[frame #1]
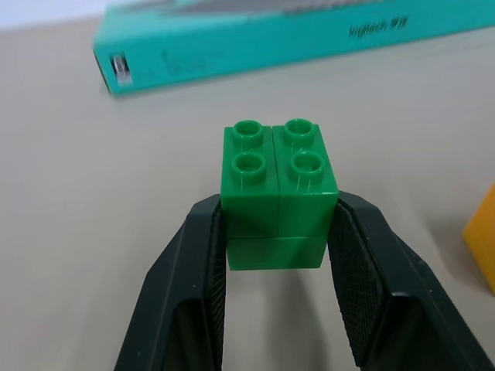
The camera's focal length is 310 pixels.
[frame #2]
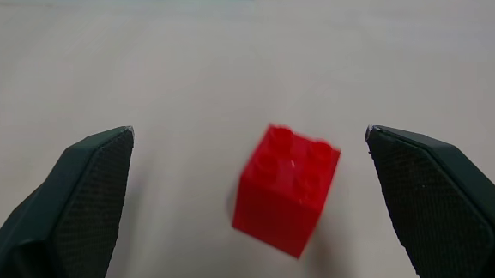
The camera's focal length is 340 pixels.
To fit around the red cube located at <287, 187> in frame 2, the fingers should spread 30mm.
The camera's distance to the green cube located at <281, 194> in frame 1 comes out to 82mm.
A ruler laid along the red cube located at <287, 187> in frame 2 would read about 45mm.
